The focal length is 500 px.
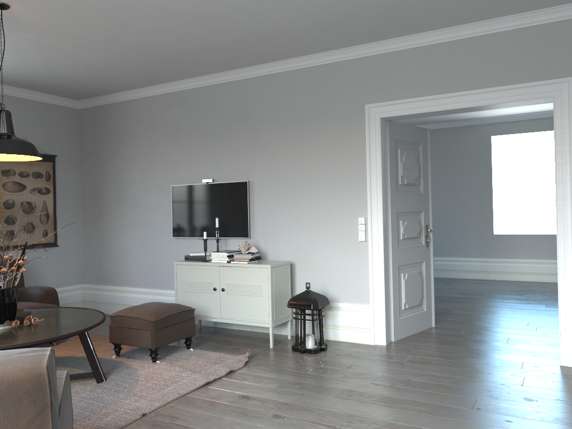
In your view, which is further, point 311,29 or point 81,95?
point 81,95

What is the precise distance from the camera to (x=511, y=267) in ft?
27.0

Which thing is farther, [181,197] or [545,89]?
[181,197]

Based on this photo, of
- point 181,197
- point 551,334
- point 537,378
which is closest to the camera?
point 537,378

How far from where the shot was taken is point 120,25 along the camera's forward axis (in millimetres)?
3907

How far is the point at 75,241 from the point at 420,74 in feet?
15.4

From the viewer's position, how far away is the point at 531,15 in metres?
3.85

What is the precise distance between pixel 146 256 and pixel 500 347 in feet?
13.0

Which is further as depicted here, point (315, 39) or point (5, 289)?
point (315, 39)

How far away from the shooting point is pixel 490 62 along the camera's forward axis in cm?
405

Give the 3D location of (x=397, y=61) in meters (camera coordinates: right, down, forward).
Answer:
(1.00, -1.34, 4.43)

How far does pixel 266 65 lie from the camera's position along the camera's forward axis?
5.02 m

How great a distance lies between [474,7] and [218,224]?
298 cm

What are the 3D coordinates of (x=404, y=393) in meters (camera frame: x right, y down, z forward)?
(0.79, 1.22, 3.32)

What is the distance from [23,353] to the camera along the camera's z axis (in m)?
1.62

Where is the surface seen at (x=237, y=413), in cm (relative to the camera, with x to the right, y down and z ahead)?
(-30, 125, 306)

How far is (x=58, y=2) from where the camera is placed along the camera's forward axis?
346 cm

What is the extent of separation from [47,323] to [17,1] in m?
2.25

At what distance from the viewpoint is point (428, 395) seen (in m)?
3.27

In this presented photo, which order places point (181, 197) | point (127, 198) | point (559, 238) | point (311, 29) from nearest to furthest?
point (559, 238)
point (311, 29)
point (181, 197)
point (127, 198)

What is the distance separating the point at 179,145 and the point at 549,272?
6.15 meters

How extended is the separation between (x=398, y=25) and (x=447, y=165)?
5112 mm

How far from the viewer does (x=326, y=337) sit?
4752mm
